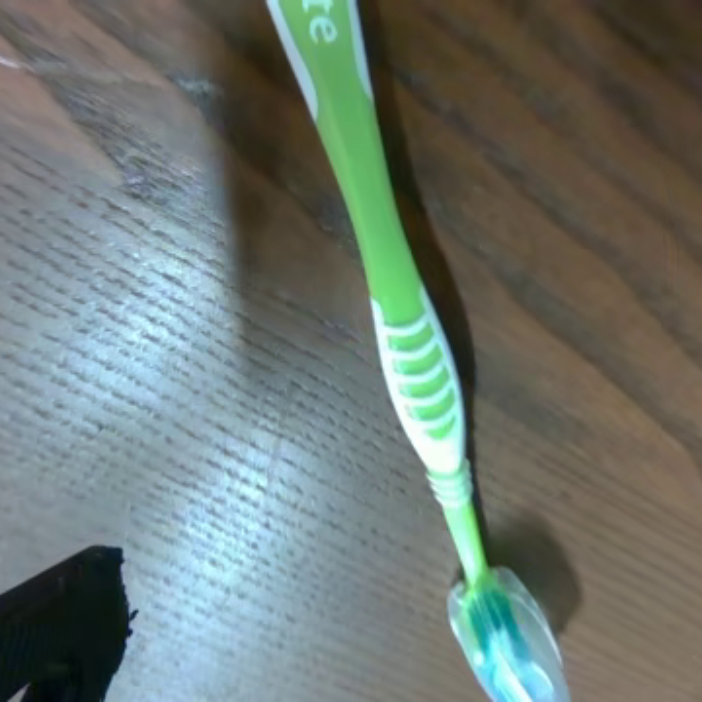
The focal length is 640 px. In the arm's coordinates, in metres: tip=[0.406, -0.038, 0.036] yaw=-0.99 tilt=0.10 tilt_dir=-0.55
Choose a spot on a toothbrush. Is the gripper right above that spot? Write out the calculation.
Toothbrush: at (500, 626)
Where the gripper would land: (393, 425)
Offset right in the image ≈ 0.022 m
Offset up in the image ≈ -0.042 m
Image right, in the arm's axes = (cos(yaw), sin(yaw)) = (cos(-0.99), sin(-0.99)) = (0.549, -0.836)
Image up, in the arm's axes = (-sin(yaw), cos(yaw)) = (0.836, 0.549)
Move = offset right × image right + offset up × image up = 0.022 × (0.549, -0.836) + (-0.042) × (0.836, 0.549) = (-0.023, -0.041) m
New position = tip + move = (0.406, -0.038) + (-0.023, -0.041) = (0.383, -0.079) m
Length of the move = √((-0.023)² + (-0.041)²) = 0.047 m
Lined up (within 0.02 m)? 0.047 ≥ 0.02, so no
